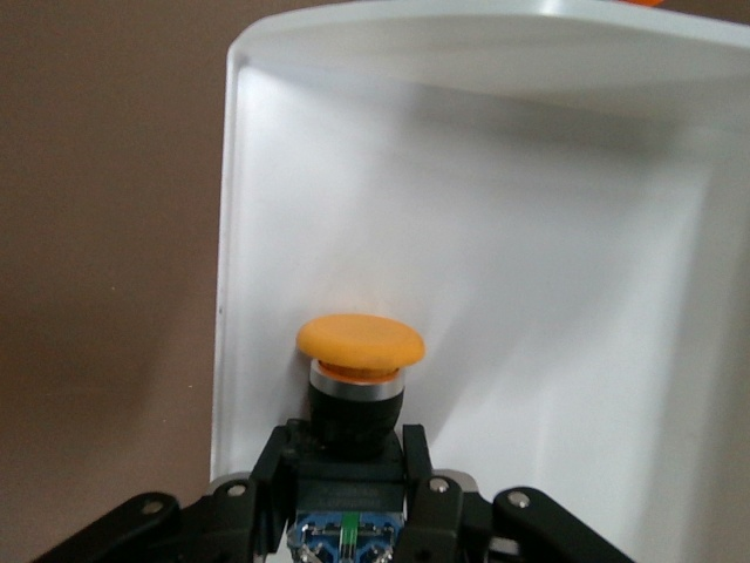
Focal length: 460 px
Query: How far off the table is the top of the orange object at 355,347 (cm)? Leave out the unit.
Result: 24.1
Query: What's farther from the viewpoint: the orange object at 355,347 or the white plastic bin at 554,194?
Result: white plastic bin
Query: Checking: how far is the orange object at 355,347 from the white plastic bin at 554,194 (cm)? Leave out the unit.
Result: 9.5
